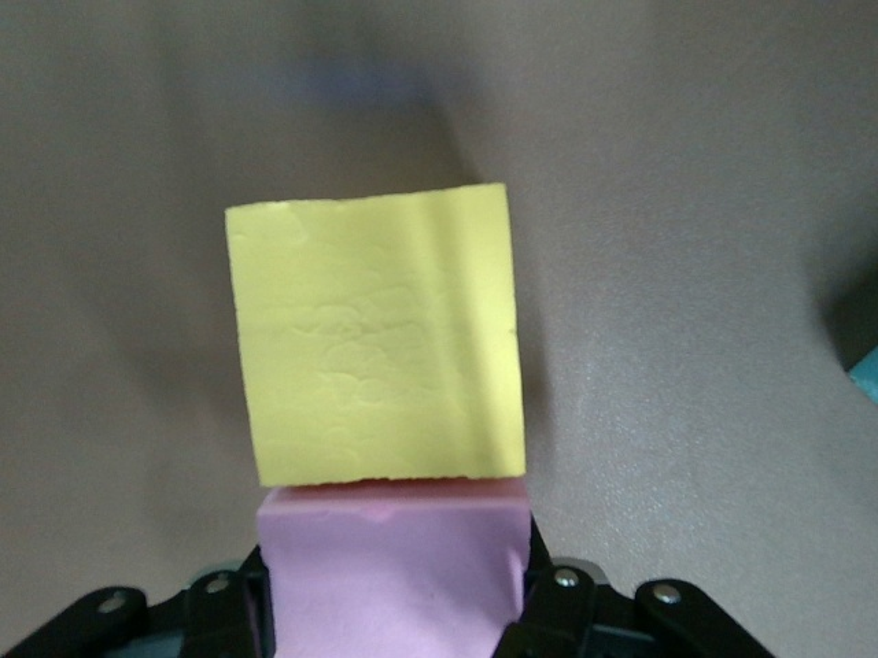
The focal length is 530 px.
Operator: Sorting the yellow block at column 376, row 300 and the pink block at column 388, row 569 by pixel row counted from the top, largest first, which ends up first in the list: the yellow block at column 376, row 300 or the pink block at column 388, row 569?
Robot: the pink block
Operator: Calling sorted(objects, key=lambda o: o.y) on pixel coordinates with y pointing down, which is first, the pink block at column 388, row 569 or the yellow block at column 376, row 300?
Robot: the yellow block
